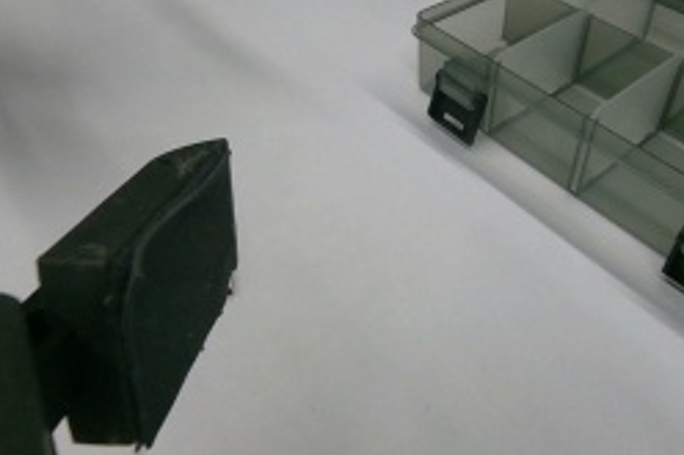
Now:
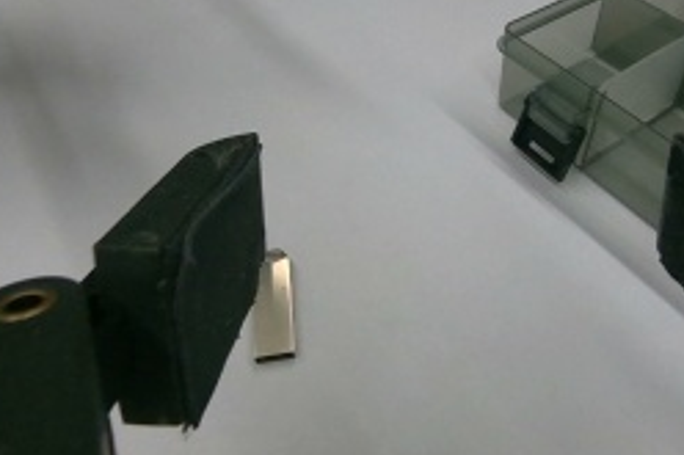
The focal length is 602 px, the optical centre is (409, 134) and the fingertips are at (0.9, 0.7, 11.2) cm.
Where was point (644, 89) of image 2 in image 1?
[539, 62]
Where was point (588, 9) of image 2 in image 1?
[495, 1]
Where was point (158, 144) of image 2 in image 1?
[112, 140]
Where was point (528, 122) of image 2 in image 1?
[440, 96]
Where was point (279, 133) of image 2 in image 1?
[222, 120]
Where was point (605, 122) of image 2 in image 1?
[506, 90]
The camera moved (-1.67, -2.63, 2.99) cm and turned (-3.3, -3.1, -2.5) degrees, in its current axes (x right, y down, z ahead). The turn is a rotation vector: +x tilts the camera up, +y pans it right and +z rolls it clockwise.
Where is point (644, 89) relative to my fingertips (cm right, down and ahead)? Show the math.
In image 1: (539, 62)
Lens distortion: small
Without the rotation = (539, 62) rotated by (3.3, 3.1, 2.5) degrees = (579, 32)
Parallax in x = 579 - 644 = -65 px
Pixels from centre = 579 - 409 = 170 px
Depth = (focal length * move right - pixels from centre * move ahead) / parallax = (602 * (-1.67) - 170 * 2.99) / (-65) = (-1005.34 - 508.3) / (-65) = -1513.64 / (-65) = 23.3 cm
Right of the camera = (x - centre x) * depth / focal length = (644 - 409) * 23.3 / 602 = 9.1 cm
Down from the camera = (y - centre y) * depth / focal length = (89 - 134) * 23.3 / 602 = -1.7 cm
Offset = (right, down, depth) - fingertips = (9.1, -1.7, 23.3) - (0.9, 0.7, 11.2) = (8.2, -2.4, 12.1) cm
Is that point where the fingertips would close? no
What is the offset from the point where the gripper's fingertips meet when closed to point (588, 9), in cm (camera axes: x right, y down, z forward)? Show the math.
In image 1: (495, 1)
Lens distortion: small
Without the rotation = (495, 1) rotated by (3.3, 3.1, 2.5) degrees = (537, -33)
Parallax in x = 537 - 588 = -51 px
Pixels from centre = 537 - 409 = 128 px
Depth = (focal length * move right - pixels from centre * move ahead) / parallax = (602 * (-1.67) - 128 * 2.99) / (-51) = (-1005.34 - 382.72) / (-51) = -1388.06 / (-51) = 27.2 cm
Right of the camera = (x - centre x) * depth / focal length = (588 - 409) * 27.2 / 602 = 8.1 cm
Down from the camera = (y - centre y) * depth / focal length = (9 - 134) * 27.2 / 602 = -5.6 cm
Offset = (right, down, depth) - fingertips = (8.1, -5.6, 27.2) - (0.9, 0.7, 11.2) = (7.2, -6.3, 16.0) cm
Is that point where the fingertips would close? no
